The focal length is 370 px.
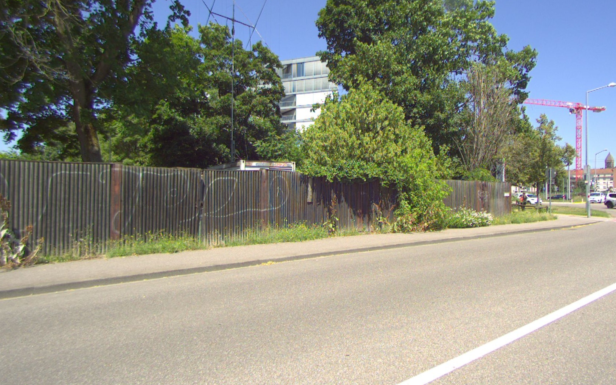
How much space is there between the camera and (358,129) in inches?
715

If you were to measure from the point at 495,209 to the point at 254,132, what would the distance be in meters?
17.5

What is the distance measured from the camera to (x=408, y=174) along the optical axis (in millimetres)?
15199

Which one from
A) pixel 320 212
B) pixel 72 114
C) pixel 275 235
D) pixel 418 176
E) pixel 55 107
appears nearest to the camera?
pixel 275 235

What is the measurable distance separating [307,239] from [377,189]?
447cm

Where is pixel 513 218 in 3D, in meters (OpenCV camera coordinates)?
(10.37, 1.26, 18.77)

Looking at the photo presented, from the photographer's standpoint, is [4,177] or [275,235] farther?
[275,235]

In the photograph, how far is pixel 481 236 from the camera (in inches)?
499

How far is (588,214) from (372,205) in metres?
19.0

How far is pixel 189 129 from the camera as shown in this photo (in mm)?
26608

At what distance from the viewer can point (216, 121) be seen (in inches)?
1081

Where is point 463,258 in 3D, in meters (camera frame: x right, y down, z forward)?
(3.52, 1.45, 8.48)

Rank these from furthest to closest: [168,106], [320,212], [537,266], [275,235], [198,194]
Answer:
[168,106], [320,212], [275,235], [198,194], [537,266]

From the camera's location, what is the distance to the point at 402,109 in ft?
68.9

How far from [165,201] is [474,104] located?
58.1ft

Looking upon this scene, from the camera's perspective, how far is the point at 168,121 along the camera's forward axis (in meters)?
27.1

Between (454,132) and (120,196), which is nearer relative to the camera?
(120,196)

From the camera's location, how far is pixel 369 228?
13845 mm

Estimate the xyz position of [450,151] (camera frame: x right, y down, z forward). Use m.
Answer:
(8.50, -2.36, 22.06)

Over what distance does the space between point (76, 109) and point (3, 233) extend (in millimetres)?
8902

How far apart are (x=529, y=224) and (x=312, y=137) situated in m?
10.3

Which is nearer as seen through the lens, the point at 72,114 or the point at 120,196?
the point at 120,196

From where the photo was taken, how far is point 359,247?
999 cm
